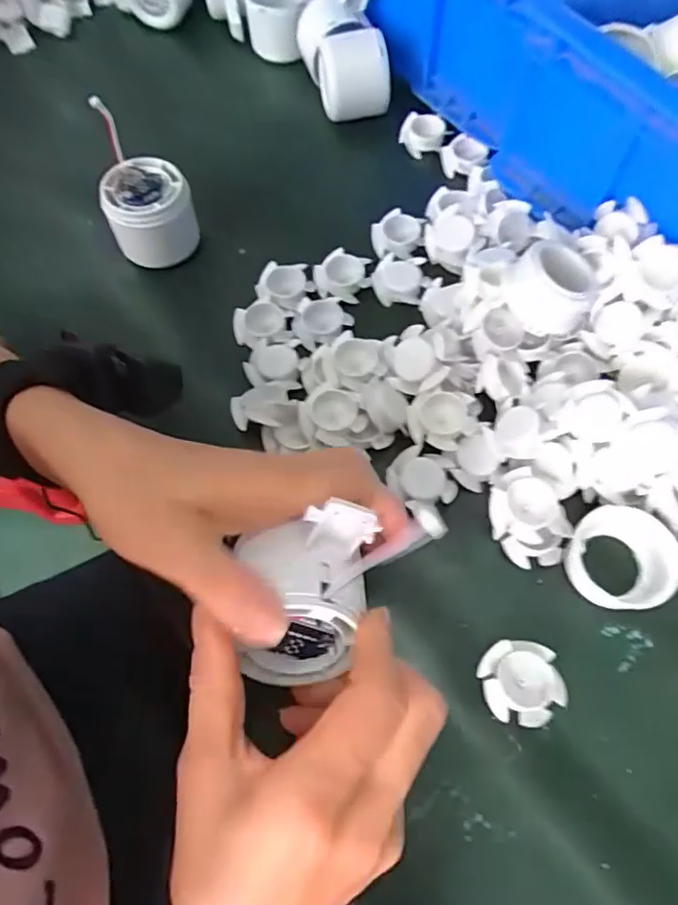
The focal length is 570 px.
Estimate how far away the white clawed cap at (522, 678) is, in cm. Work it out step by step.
Opposite edges: (481, 685), (565, 685)
True span ≈ 4.4 cm
Span in the image = 565 − 481 = 84 px
Distance from the camera = focal length × true span / span in the image = 570 × 4.4 / 84 = 29.9 cm
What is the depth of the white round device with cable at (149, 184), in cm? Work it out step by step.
Opposite edges: (96, 96), (137, 265)
True span ≈ 12.7 cm
Span in the image = √((137 − 96)² + (265 − 96)²) = 174 px
Distance from the camera = focal length × true span / span in the image = 570 × 12.7 / 174 = 41.6 cm
